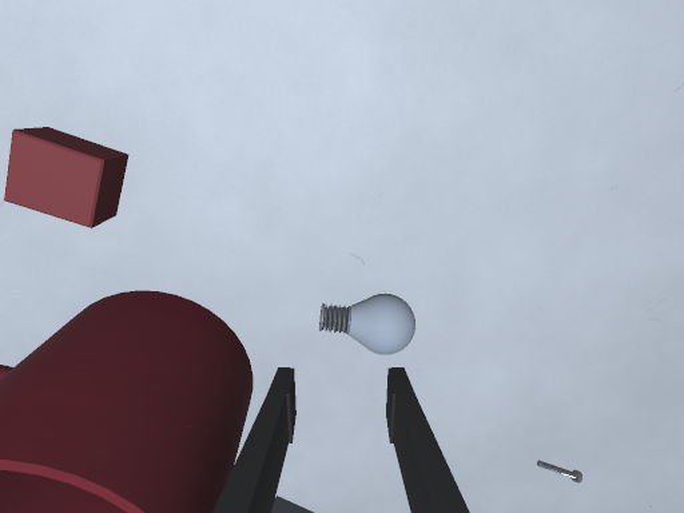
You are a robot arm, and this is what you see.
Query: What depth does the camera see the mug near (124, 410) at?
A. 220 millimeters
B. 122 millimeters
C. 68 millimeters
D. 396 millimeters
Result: B
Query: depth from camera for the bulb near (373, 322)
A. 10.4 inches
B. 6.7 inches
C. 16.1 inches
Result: B
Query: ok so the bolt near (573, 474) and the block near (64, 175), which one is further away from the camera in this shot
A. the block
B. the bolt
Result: B
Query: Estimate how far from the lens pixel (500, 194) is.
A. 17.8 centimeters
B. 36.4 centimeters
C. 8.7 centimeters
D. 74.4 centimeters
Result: A
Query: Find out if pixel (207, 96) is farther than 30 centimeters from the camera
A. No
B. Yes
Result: A
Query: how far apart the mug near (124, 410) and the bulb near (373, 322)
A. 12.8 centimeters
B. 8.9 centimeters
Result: B
